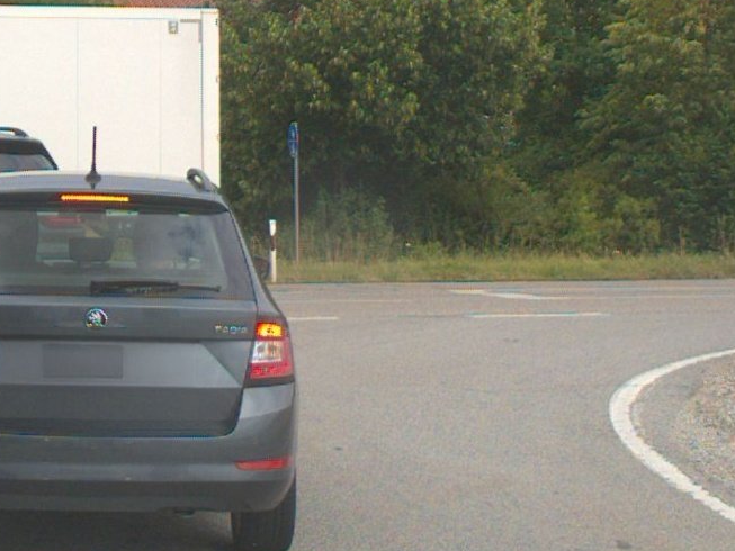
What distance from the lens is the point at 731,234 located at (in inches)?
1572

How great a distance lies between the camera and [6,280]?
645 cm

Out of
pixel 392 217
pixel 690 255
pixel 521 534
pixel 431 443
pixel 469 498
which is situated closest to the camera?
pixel 521 534

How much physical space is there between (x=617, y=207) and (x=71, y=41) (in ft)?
57.6

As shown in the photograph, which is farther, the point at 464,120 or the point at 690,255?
the point at 464,120

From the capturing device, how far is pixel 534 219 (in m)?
43.1

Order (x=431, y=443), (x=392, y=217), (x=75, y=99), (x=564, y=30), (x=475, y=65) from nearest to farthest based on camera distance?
1. (x=431, y=443)
2. (x=75, y=99)
3. (x=475, y=65)
4. (x=392, y=217)
5. (x=564, y=30)

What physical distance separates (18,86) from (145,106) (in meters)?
1.87

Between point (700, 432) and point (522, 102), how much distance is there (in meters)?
28.6

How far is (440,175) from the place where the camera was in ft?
134

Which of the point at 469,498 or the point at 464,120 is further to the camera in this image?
the point at 464,120

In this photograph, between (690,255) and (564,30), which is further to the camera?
(564,30)

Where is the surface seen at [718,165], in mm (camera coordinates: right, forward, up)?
(7464, 40196, 2284)

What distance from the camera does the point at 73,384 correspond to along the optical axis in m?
6.40

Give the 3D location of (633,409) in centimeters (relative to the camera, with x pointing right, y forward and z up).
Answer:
(169, 1213, -82)

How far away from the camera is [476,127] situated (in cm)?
4063

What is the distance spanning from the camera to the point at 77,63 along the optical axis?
2582 centimetres

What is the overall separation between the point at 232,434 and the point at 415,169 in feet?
122

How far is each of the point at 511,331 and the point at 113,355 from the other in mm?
11232

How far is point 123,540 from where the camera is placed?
634 cm

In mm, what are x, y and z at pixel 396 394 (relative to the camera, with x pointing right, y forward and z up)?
(192, 12581, -765)

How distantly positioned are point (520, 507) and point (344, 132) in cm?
3038

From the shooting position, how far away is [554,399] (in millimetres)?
12503
